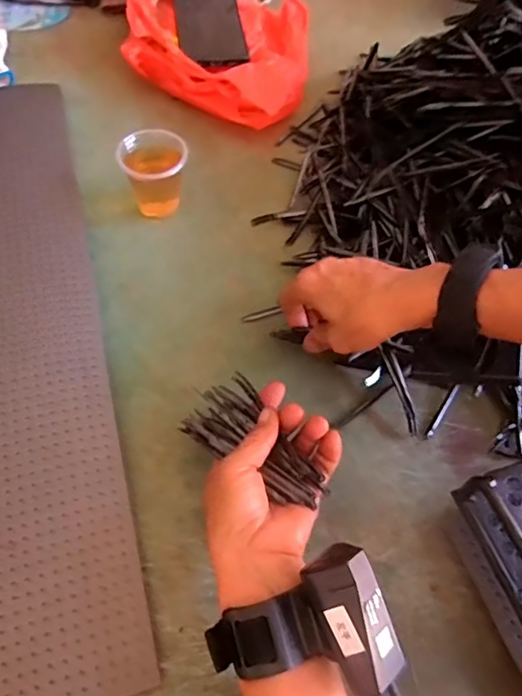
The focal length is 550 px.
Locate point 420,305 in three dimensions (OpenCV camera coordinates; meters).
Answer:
(0.100, -0.027, 0.345)

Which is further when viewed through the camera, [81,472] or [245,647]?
[81,472]

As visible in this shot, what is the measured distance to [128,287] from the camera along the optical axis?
1.608 ft

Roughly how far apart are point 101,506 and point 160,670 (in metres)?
0.108

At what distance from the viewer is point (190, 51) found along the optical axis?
3.265ft

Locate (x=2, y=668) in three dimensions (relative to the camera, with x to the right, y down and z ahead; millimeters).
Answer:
(-153, 190, 323)

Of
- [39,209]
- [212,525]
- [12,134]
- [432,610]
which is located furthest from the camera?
[12,134]

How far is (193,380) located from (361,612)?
0.757 ft

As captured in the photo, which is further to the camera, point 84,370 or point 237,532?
point 84,370

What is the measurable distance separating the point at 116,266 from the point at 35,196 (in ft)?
0.393

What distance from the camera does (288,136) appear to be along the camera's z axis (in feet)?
1.979

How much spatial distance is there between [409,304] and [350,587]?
0.172m

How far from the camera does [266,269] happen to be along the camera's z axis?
508 mm

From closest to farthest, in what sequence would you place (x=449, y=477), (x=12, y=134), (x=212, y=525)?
(x=212, y=525)
(x=449, y=477)
(x=12, y=134)

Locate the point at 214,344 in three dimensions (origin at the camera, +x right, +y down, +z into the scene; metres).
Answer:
(-0.040, -0.003, 0.472)

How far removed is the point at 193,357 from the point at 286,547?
19.4 cm

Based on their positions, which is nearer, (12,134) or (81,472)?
(81,472)

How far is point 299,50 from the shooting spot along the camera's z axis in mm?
625

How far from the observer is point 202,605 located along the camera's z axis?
14.25 inches

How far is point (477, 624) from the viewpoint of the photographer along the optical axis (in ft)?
1.178

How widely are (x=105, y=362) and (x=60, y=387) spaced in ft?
0.130

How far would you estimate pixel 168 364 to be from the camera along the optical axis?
0.458 metres

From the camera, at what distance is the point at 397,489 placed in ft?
1.340
